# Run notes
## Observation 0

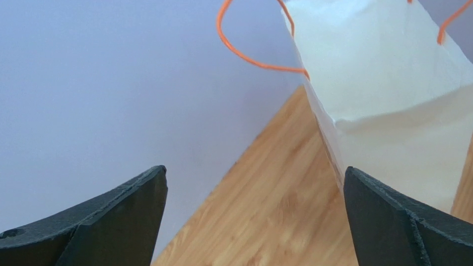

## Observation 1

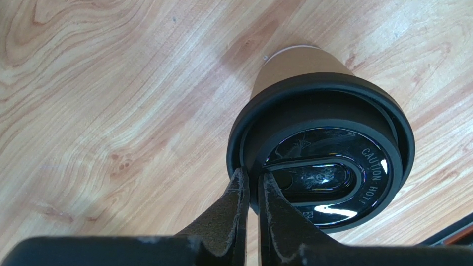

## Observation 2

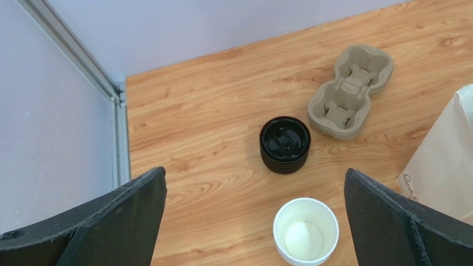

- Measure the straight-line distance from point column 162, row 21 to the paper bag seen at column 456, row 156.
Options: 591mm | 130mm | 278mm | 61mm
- 591mm
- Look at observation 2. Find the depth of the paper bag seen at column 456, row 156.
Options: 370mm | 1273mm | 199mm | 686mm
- 370mm
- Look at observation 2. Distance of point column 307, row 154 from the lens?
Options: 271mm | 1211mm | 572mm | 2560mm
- 572mm
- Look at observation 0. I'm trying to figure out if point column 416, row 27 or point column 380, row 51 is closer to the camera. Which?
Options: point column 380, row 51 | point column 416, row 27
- point column 416, row 27
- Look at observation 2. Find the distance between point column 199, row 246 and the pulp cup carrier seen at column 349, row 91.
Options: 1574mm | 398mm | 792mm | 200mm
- 398mm
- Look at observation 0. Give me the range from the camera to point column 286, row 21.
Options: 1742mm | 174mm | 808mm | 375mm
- 375mm
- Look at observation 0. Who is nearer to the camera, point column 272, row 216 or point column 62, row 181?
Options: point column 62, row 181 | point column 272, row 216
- point column 62, row 181
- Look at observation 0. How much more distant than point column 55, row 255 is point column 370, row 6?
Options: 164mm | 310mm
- 310mm
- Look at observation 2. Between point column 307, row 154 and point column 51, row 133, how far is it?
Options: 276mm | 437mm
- 437mm
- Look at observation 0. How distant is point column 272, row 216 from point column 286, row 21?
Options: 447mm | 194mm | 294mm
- 294mm
